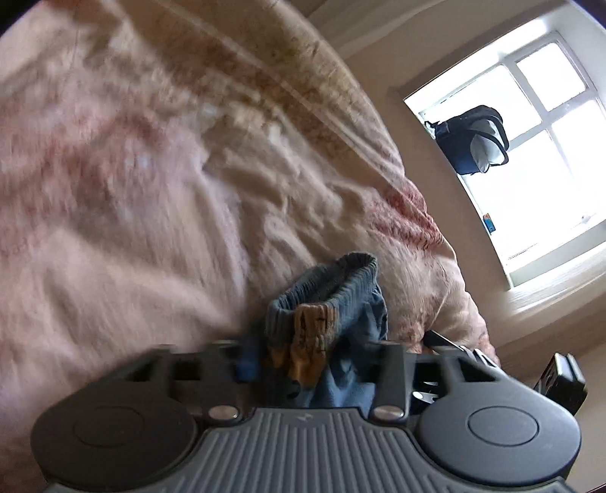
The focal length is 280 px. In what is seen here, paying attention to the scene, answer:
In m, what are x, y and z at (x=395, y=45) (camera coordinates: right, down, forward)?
(0.475, -1.150, 1.110)

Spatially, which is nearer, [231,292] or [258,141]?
[231,292]

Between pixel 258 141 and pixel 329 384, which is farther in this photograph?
pixel 258 141

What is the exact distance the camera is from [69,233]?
8.7cm

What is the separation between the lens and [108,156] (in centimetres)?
10.9

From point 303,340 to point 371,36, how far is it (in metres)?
1.58

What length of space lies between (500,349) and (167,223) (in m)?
1.75

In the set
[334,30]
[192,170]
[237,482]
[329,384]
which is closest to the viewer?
[237,482]

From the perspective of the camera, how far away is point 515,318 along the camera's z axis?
4.062 feet

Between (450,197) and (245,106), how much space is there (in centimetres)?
139.8

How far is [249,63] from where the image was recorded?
0.684 feet

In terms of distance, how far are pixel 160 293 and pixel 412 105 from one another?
1.69 metres

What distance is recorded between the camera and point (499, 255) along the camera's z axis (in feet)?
4.21

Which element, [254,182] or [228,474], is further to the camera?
[254,182]

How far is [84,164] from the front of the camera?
98 mm

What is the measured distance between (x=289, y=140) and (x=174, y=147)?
0.11 m

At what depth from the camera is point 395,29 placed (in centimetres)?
105.8

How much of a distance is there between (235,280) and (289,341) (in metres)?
0.04

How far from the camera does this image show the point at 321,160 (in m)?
0.24

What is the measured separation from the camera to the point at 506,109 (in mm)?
1461

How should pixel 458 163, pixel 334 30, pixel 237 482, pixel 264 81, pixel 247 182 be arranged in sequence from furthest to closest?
pixel 458 163 > pixel 334 30 > pixel 264 81 > pixel 247 182 > pixel 237 482

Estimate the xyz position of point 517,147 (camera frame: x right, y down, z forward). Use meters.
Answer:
(1.574, -0.855, 1.526)

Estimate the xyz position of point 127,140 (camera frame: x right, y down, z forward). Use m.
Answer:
(-0.097, -0.067, 0.120)
